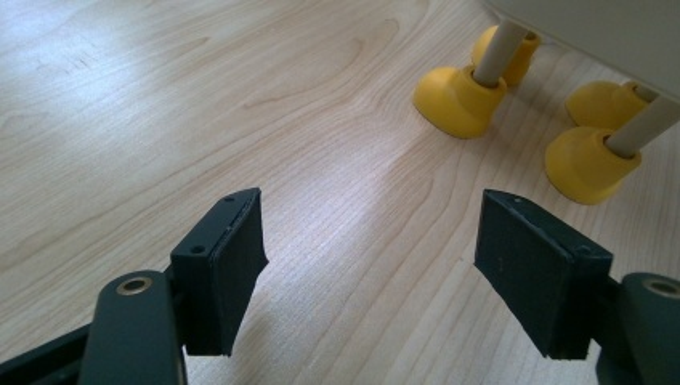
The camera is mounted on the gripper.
depth order pixel (241, 339) vs pixel (595, 87) - farther: pixel (595, 87)
range pixel (554, 194) to pixel (595, 87): 8.7cm
pixel (193, 103) distance from viewpoint: 17.3cm
true distance pixel (193, 103) to pixel (8, 175): 7.8cm
measured distance pixel (308, 114) to pixel (241, 339): 11.2cm
